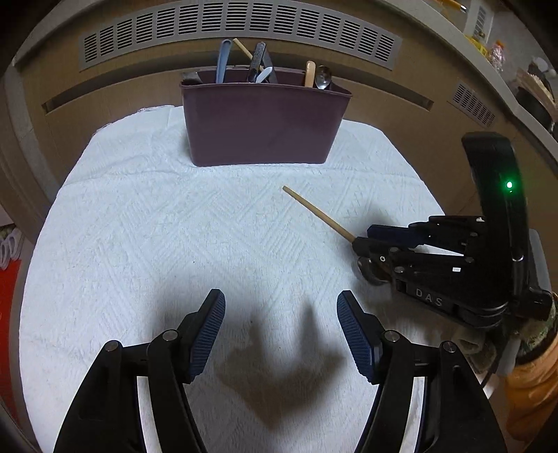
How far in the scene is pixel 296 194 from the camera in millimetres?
232

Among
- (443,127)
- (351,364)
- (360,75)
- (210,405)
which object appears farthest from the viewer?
(443,127)

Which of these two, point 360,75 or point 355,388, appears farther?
point 360,75

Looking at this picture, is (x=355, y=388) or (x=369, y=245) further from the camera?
(x=369, y=245)

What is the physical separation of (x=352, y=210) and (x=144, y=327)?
0.23 metres

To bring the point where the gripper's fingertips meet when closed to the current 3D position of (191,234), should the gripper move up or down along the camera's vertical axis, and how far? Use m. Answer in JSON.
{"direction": "up", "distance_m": 0.036}

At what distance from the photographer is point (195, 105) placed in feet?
0.56

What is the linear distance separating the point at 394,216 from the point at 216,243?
20.9 centimetres

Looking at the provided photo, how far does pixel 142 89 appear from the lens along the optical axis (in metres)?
0.25

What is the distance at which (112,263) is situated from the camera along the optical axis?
6.01 inches

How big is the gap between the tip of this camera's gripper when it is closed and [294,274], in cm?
5.0

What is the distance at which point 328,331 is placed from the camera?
0.503 ft

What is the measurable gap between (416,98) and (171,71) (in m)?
0.50

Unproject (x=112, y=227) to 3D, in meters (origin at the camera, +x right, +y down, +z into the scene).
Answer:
(-0.173, -0.008, 0.172)

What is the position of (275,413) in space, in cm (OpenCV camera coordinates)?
(-0.3, 12.4, 11.1)

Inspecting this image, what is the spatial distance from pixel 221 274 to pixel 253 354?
68 mm

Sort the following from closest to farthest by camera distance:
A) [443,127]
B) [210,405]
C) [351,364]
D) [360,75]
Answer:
[210,405] → [351,364] → [360,75] → [443,127]

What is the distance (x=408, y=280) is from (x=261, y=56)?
28.1cm

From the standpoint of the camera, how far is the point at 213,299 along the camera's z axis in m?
0.10

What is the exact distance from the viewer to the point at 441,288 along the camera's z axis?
9.7 cm

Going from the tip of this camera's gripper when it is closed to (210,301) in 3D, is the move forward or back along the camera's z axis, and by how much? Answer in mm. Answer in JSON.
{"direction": "back", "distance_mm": 29}

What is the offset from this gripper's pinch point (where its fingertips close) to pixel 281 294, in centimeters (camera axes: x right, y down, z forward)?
(0.2, 1.2, 3.7)

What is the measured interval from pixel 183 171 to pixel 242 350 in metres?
0.20

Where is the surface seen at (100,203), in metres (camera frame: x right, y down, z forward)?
(-0.210, -0.038, 0.186)

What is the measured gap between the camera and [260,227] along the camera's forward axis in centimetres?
20.1

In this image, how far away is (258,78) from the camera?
0.21m

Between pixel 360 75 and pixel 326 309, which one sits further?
pixel 360 75
